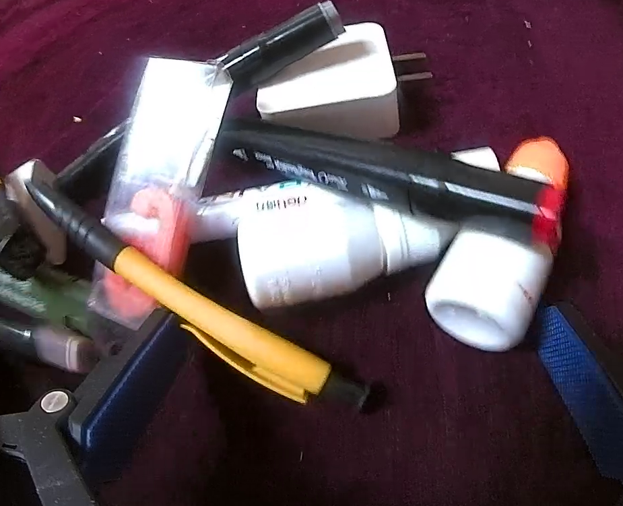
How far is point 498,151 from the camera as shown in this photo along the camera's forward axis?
13.4cm

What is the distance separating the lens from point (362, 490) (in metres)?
0.099

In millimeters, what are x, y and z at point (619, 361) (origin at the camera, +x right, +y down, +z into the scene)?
(66, 27, 71)

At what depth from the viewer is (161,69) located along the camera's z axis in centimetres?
11.8

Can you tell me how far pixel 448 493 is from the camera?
0.305 feet

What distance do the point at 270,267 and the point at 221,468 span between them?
62 mm

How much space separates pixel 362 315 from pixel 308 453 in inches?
1.71

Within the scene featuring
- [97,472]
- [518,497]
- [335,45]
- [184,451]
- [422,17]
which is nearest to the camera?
[97,472]

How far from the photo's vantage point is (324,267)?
0.108 metres

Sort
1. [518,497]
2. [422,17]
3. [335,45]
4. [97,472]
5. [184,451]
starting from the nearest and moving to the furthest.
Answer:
1. [97,472]
2. [518,497]
3. [184,451]
4. [335,45]
5. [422,17]

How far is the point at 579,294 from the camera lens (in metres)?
0.106

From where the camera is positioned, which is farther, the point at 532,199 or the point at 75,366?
the point at 75,366

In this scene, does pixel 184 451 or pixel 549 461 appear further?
pixel 184 451

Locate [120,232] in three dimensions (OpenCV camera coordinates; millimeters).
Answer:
(-63, -5, 126)

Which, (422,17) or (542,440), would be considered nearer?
(542,440)

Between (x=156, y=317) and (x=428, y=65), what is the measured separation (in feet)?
0.475

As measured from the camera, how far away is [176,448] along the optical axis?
0.114m

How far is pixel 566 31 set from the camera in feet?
0.498

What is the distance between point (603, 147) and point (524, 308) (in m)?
0.086

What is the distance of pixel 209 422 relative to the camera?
116 millimetres

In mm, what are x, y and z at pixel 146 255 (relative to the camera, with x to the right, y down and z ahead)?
(-51, 2, 122)

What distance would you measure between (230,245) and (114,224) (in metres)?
0.041

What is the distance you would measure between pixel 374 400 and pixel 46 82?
290 millimetres
